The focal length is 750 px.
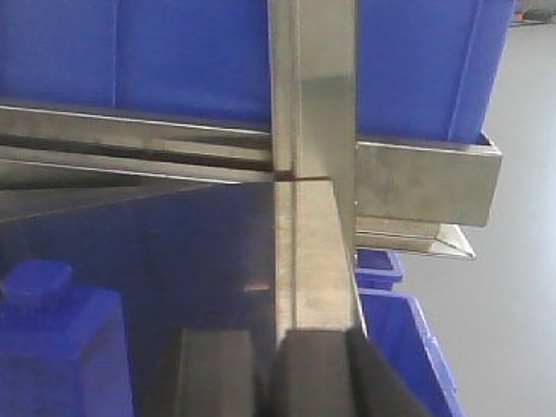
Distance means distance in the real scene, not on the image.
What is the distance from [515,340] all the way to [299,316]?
47.48 inches

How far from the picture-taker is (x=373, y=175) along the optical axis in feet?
2.097

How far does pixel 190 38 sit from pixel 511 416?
1.101 m

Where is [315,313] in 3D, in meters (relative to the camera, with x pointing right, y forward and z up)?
(0.021, 0.423, -0.058)

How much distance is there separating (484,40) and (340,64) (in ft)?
0.467

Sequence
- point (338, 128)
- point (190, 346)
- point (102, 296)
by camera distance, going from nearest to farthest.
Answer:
point (190, 346), point (102, 296), point (338, 128)

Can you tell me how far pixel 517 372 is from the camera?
1453 mm

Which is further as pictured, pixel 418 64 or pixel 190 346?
pixel 418 64

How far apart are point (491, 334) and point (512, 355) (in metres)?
0.064

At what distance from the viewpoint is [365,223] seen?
27.56 inches

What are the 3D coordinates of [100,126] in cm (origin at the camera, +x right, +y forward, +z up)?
(-14.6, 61.4, 6.7)

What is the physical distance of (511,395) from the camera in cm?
144.7

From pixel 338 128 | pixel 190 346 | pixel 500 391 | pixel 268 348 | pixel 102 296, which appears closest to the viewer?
pixel 190 346

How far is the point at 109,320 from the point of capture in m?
0.262

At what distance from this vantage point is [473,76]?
63.9cm

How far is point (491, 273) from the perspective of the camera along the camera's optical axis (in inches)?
67.54

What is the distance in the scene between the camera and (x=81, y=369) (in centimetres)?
24.5

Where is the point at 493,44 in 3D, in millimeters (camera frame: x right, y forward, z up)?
(179, 628, 137)

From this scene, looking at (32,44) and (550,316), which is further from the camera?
(550,316)

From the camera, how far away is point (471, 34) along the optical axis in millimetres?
619

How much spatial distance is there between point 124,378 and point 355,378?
185mm

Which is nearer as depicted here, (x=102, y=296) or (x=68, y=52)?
(x=102, y=296)

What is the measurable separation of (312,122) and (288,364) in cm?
47.1
